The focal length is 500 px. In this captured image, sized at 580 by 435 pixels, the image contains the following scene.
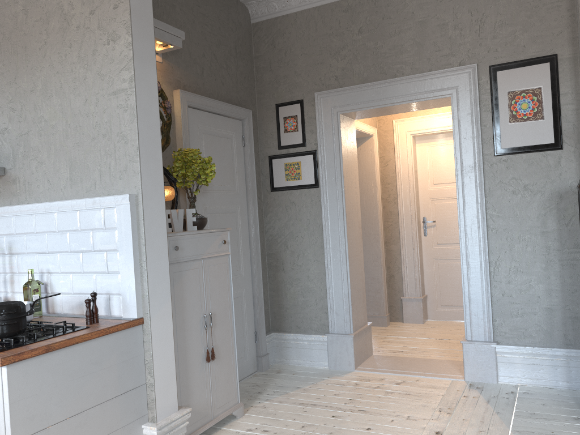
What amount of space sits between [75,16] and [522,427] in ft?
11.6

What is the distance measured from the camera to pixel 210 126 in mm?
3959

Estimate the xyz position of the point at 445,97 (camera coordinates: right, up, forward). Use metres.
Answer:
(1.04, 0.93, 3.91)

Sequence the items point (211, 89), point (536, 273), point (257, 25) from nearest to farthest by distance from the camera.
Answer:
point (536, 273) < point (211, 89) < point (257, 25)

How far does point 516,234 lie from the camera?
3697 mm

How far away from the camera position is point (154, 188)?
2759mm

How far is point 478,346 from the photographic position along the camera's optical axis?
3795 millimetres

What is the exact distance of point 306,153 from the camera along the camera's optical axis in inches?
174

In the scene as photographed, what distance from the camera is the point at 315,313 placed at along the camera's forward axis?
4.44m

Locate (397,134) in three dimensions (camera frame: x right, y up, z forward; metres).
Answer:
(1.01, 0.98, 5.90)

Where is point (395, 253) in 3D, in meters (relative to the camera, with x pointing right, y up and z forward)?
(1.00, -0.43, 5.96)

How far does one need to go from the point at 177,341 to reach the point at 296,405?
3.66 feet

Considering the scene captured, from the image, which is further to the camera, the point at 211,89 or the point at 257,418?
the point at 211,89

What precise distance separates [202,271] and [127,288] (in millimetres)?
566

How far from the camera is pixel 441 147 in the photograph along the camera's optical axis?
5.86 metres

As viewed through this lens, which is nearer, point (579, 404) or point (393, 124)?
point (579, 404)

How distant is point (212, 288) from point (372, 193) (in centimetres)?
299

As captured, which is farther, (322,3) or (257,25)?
(257,25)

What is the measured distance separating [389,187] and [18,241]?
13.2ft

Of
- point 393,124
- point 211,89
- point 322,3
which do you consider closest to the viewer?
point 211,89

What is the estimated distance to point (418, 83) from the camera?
3960 mm

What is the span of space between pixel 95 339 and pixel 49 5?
1.96 m

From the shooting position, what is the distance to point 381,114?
4.41 meters
